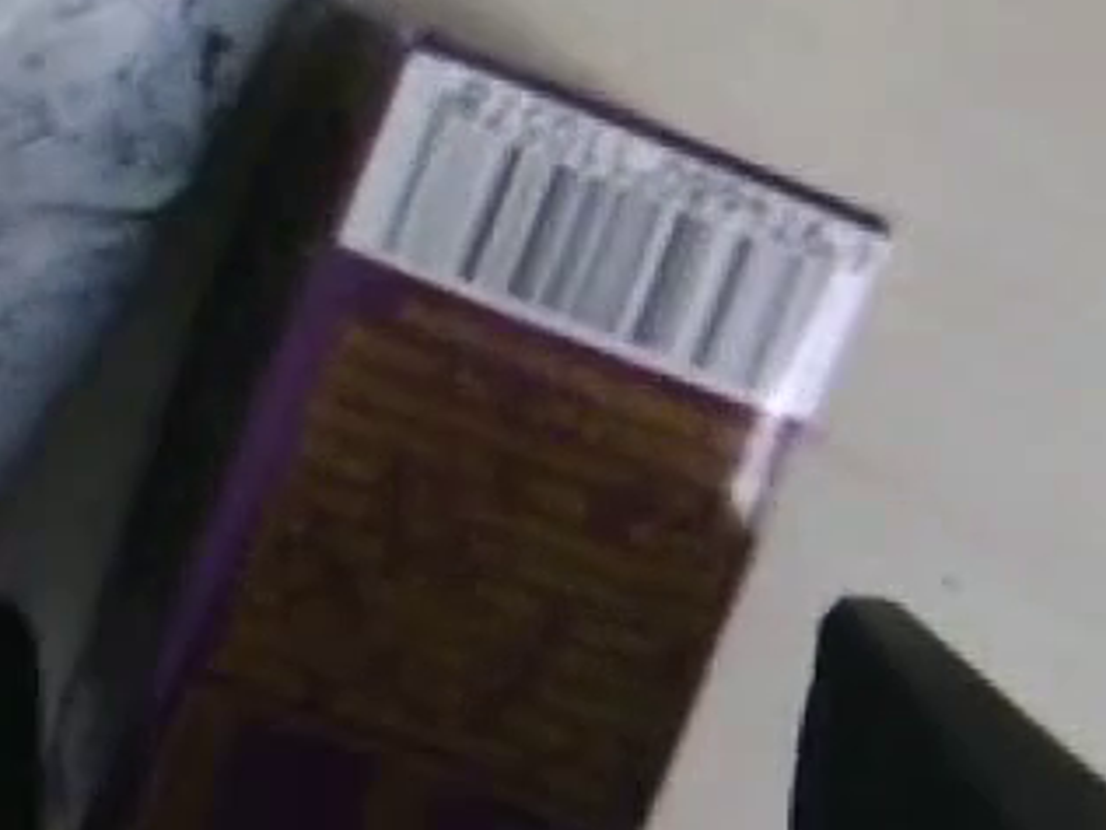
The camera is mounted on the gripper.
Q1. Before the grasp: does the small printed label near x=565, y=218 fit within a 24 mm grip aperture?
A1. yes

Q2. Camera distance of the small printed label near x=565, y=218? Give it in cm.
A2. 9.0

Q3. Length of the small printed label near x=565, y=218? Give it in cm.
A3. 2.7

